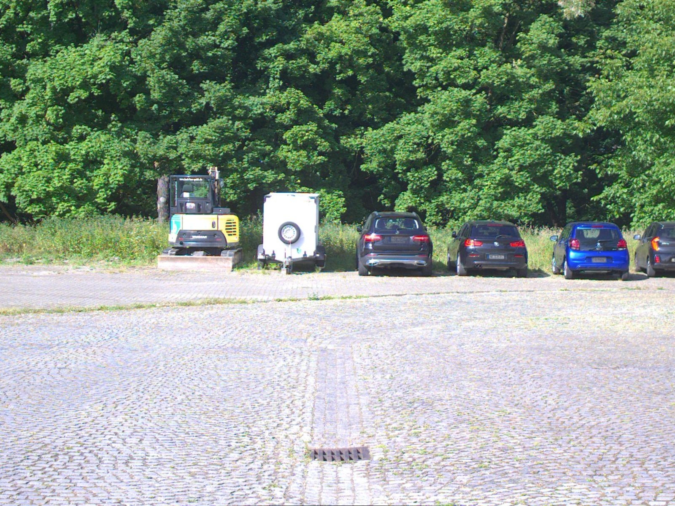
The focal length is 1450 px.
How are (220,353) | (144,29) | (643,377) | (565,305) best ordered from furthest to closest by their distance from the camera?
(144,29) > (565,305) > (220,353) > (643,377)

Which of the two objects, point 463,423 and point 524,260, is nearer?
point 463,423

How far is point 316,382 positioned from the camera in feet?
47.8

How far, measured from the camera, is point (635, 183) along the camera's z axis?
4896 cm

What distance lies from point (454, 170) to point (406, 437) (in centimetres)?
4115

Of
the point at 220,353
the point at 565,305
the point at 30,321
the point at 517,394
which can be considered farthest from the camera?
the point at 565,305

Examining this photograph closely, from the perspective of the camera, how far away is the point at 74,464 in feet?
30.0

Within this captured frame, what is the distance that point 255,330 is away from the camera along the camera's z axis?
2016 centimetres

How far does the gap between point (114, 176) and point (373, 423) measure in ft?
123

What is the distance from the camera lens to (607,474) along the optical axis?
29.9ft

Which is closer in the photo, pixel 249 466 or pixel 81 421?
pixel 249 466

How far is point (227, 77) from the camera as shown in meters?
50.7

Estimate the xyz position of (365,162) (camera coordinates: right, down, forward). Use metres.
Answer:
(1.10, -3.52, 56.95)

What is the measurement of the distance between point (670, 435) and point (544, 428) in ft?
3.40

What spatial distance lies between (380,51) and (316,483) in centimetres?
4106

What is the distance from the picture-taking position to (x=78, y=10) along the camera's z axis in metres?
49.2

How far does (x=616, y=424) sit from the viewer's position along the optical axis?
11.1 metres

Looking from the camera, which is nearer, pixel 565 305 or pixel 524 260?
pixel 565 305

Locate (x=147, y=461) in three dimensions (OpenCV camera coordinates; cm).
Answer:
(-125, 136, 950)

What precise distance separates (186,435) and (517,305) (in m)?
16.6

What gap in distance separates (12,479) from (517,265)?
28544 mm

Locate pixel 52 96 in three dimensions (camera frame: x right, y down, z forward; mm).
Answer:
(-9682, -5272, 48972)

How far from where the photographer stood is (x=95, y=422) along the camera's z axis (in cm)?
1099
